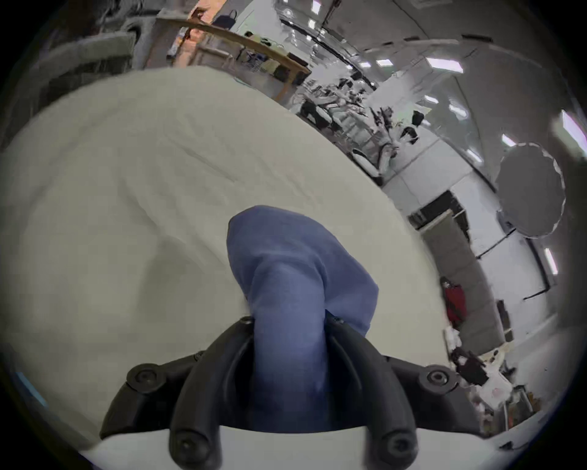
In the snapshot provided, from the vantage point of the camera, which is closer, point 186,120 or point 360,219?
point 186,120

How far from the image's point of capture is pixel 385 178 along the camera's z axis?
10.385ft

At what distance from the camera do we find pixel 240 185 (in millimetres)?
237

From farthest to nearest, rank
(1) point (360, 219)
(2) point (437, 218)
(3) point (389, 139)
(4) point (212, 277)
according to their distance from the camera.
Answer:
(3) point (389, 139), (2) point (437, 218), (1) point (360, 219), (4) point (212, 277)

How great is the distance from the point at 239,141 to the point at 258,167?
0.080m

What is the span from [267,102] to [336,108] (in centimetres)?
432.3

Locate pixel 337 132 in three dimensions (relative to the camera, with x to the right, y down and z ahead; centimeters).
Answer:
(116.7, -276.9, 403.1)

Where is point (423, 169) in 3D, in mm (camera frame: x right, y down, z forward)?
(2362, -1210, 2450)

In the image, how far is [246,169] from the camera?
0.876 feet

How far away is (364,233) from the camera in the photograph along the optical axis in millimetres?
410

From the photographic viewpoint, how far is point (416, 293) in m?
0.453

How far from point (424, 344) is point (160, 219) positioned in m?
0.619

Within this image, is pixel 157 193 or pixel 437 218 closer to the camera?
pixel 157 193

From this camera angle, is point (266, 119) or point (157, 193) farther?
point (266, 119)

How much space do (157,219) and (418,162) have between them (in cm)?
373.0

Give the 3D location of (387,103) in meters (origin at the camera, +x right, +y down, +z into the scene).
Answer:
(2.906, -4.103, 3.839)

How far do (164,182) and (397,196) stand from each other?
348.6 cm

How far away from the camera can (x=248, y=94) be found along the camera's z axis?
0.563 metres

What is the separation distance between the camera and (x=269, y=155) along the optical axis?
1.112 feet

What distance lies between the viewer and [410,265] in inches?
21.40

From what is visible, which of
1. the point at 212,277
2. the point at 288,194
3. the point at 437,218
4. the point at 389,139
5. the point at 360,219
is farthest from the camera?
the point at 389,139

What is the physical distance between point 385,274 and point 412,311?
0.511 ft

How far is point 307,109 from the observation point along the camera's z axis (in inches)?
110.65
